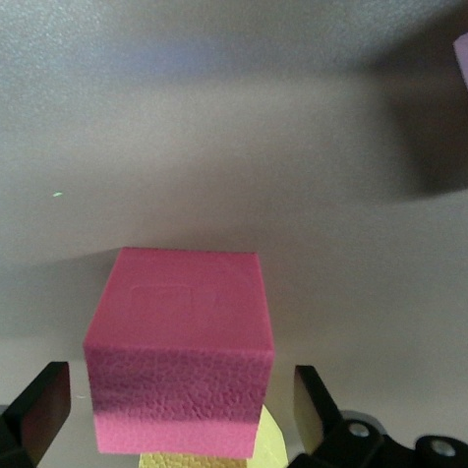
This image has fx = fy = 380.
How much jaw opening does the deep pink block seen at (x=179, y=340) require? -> 6.0cm
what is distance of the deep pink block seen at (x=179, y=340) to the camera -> 12.2cm
